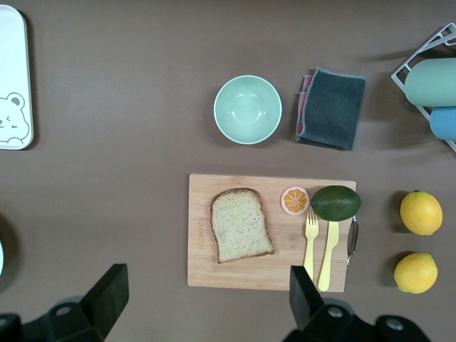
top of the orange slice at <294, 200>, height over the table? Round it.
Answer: 2 centimetres
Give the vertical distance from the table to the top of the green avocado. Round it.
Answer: 7 centimetres
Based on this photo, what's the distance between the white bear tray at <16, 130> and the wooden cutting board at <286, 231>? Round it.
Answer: 58 centimetres
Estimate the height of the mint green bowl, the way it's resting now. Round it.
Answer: 5 centimetres
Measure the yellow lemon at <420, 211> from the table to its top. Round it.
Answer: 6 centimetres
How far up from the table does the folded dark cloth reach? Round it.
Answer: 4 centimetres
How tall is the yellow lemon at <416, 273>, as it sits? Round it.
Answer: 6 centimetres
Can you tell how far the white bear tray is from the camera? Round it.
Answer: 55 centimetres
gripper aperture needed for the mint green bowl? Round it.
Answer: 12 centimetres
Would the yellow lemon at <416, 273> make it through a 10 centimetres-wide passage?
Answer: yes
